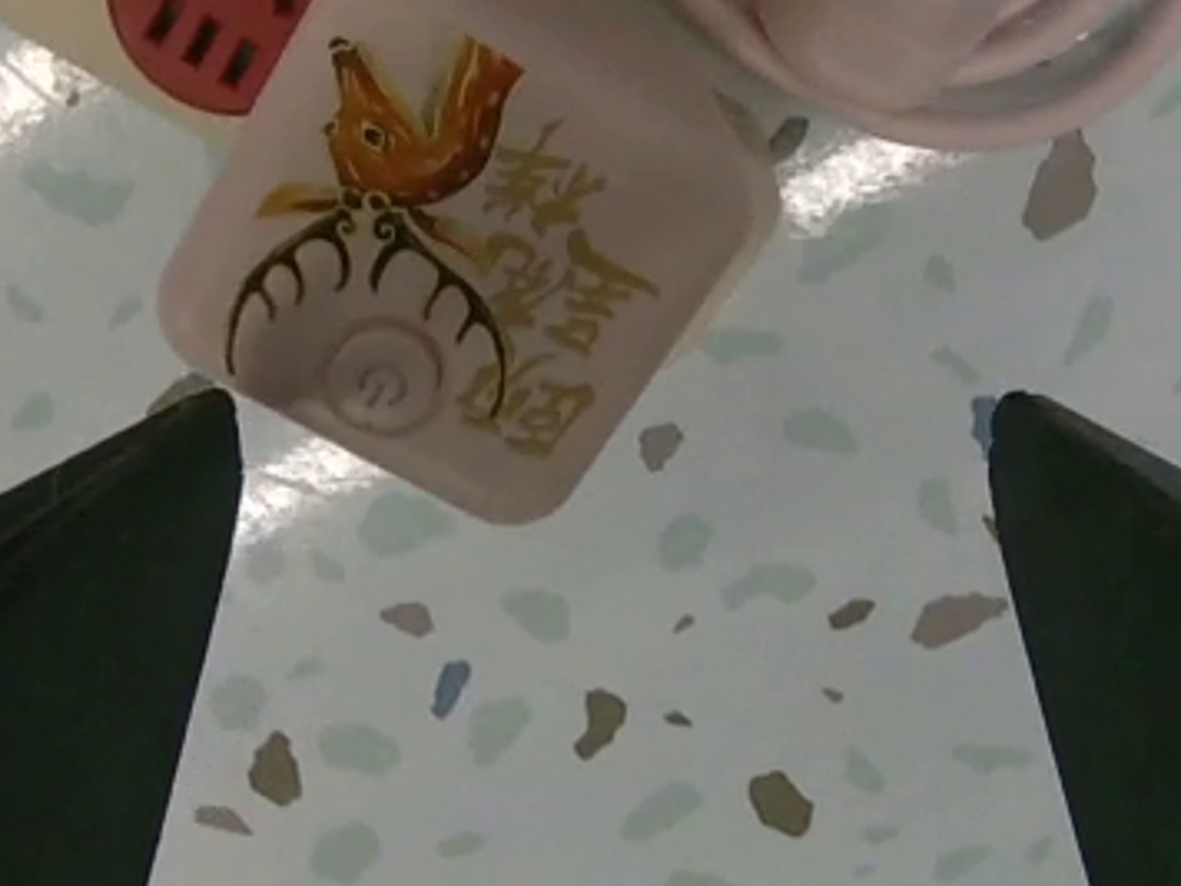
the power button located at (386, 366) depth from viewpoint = 15 centimeters
